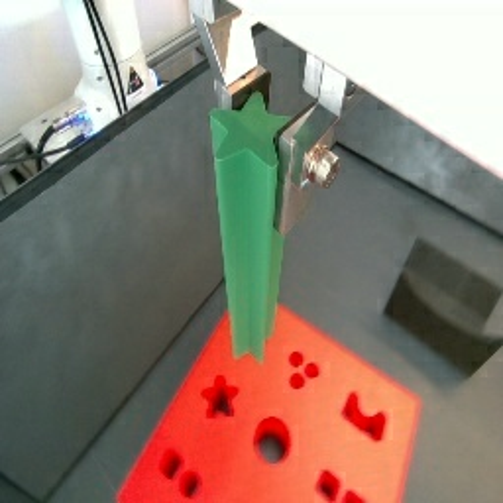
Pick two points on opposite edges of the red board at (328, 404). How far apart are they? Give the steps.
Physical size: about 27.1 cm
Edge pixels: (171, 404), (419, 404)
Size in the image = 419 - 171 = 248 px
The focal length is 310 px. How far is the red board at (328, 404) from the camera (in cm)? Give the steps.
Distance = focal length * physical size / size in the image = 310 * 27.1 / 248 = 33.9 cm
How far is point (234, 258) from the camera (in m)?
0.157
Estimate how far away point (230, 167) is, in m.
0.119
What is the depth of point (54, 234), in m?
0.349
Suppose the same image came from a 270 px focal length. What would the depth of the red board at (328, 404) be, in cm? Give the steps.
Distance = focal length * physical size / size in the image = 270 * 27.1 / 248 = 29.5 cm
